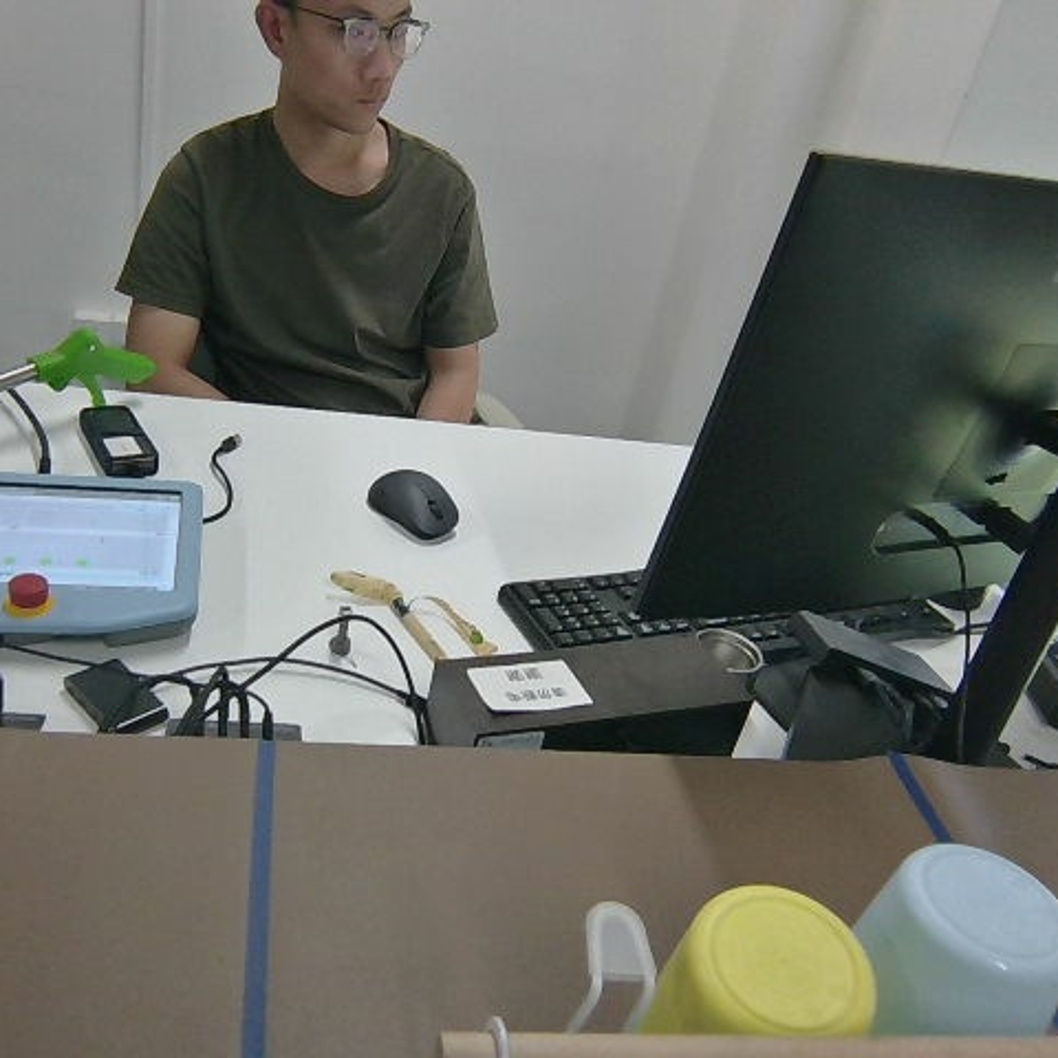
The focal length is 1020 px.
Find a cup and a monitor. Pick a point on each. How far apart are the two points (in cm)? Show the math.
Cup: pixel (765, 964), depth ~ 31.2 cm
Monitor: pixel (937, 309), depth ~ 61.8 cm
Difference in the image plane ~ 33.7 cm
Depth difference = 61.8 - 31.2 = 30.6 cm
Straight-line distance = sqrt(difference in the image plane**2 + depth difference**2) = sqrt(33.7**2 + 30.6**2) = 45.5 cm
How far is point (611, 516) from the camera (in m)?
1.11
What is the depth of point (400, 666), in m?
0.83
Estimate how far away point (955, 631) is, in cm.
100.2
